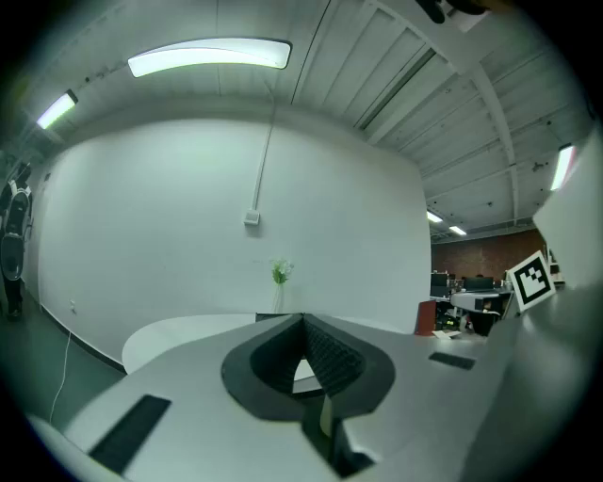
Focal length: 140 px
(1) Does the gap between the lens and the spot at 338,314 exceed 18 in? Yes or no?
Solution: Yes
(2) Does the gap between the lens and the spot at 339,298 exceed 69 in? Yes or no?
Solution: No
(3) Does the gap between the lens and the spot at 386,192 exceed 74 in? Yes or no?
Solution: No
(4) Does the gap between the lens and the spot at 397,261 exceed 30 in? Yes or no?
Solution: Yes
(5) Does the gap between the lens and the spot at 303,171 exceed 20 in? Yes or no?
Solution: Yes
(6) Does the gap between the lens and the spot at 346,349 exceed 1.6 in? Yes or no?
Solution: Yes
